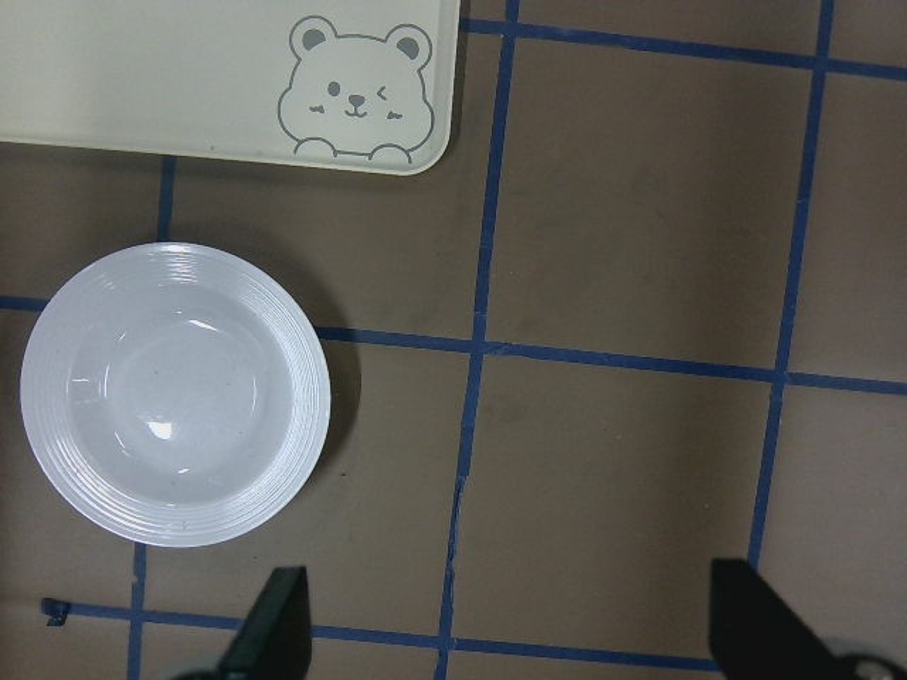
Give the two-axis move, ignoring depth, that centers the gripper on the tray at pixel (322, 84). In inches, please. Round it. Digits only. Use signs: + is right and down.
-4, -8
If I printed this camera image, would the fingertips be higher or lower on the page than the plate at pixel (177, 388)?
lower
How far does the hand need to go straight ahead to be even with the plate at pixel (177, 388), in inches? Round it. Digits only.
14
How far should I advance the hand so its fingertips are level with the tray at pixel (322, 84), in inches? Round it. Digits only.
14
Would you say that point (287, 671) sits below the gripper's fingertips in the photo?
yes
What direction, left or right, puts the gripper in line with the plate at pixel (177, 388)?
left
